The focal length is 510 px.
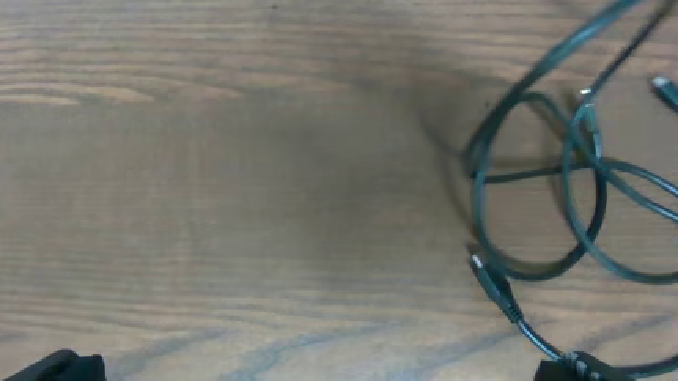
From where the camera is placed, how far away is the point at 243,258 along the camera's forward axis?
36.2cm

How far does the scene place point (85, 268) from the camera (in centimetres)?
36.4

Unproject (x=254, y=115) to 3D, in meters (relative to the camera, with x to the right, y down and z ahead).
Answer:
(-0.067, -0.058, 0.398)

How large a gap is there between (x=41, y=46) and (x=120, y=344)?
0.262 meters

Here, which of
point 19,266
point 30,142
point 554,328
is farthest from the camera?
point 30,142

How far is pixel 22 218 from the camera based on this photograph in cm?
37.8

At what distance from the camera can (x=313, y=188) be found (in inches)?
14.87

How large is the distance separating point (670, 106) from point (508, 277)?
18.5 centimetres

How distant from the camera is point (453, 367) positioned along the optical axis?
13.22 inches

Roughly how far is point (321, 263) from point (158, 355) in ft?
0.421

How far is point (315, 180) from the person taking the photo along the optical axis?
0.379 metres

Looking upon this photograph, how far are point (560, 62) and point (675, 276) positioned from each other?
177 millimetres

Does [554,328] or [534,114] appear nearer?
[554,328]

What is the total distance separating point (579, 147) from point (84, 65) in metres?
0.397

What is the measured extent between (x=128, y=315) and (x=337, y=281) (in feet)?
0.490

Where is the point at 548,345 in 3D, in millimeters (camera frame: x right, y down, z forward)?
(137, 102, 337)

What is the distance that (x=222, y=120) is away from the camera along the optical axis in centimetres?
39.8

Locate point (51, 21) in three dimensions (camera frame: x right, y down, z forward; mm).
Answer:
(-249, -146, 433)

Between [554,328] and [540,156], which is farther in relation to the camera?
[540,156]

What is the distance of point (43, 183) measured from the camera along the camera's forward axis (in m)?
0.386

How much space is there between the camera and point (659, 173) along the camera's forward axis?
373 mm

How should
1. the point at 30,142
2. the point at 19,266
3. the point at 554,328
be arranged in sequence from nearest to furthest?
the point at 554,328 < the point at 19,266 < the point at 30,142
